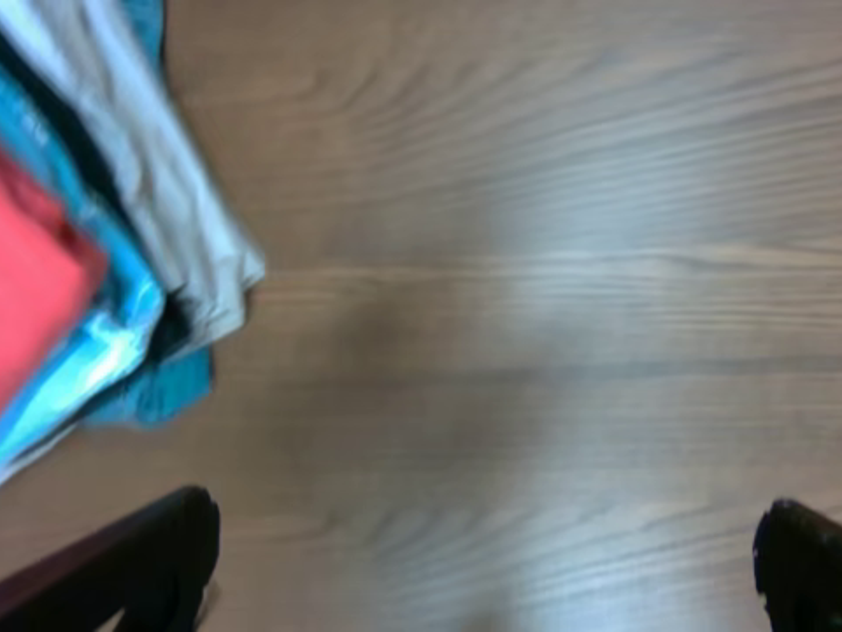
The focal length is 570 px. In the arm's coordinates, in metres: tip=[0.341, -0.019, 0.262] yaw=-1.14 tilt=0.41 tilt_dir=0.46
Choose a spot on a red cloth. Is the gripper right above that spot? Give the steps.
Red cloth: pixel (16, 269)
Where the gripper would land: (495, 351)
Error right in the image: about -0.186 m
Error up in the image: about 0.045 m
Image right, in the arm's axes = (cos(yaw), sin(yaw)) = (cos(-1.14), sin(-1.14)) = (0.418, -0.909)
Image up, in the arm's axes = (-sin(yaw), cos(yaw)) = (0.909, 0.418)
Move = error right * image right + error up * image up = -0.186 * (0.418, -0.909) + 0.045 * (0.909, 0.418) = (-0.037, 0.188) m
Goal = tip + move = (0.341, -0.019) + (-0.037, 0.188) = (0.304, 0.169) m
Distance to move = sqrt((-0.037)^2 + 0.188^2) = 0.192 m
Lined up (within 0.02 m)? 0.192 >= 0.02, so no
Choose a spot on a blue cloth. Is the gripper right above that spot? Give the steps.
Blue cloth: pixel (100, 351)
Where the gripper would land: (495, 351)
Error right in the image: about -0.188 m
Error up in the image: about 0.008 m
Image right, in the arm's axes = (cos(yaw), sin(yaw)) = (cos(-1.14), sin(-1.14)) = (0.418, -0.909)
Image up, in the arm's axes = (-sin(yaw), cos(yaw)) = (0.909, 0.418)
Move = error right * image right + error up * image up = -0.188 * (0.418, -0.909) + 0.008 * (0.909, 0.418) = (-0.071, 0.174) m
Goal = tip + move = (0.341, -0.019) + (-0.071, 0.174) = (0.270, 0.155) m
Distance to move = sqrt((-0.071)^2 + 0.174^2) = 0.188 m
Lined up (within 0.02 m)? 0.188 >= 0.02, so no
